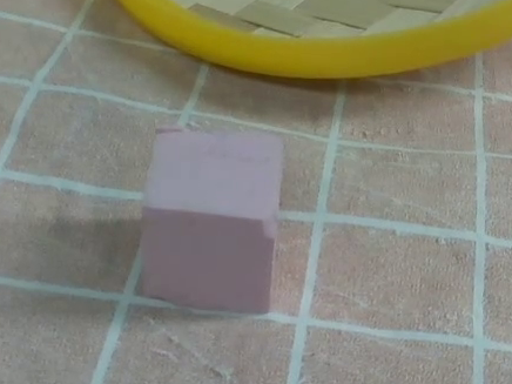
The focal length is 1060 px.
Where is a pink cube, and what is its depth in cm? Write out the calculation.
Location: (213, 194)
Edge pixels: (201, 308), (218, 134)
Span in the image = sqrt((218 - 201)^2 + (308 - 134)^2) = 175 px
Physical span ≈ 4.7 cm
Distance = focal length * physical span / span in the image = 1060 * 4.7 / 175 = 28.5 cm
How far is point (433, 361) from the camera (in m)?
0.283
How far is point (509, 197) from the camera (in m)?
0.335
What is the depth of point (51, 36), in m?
0.372
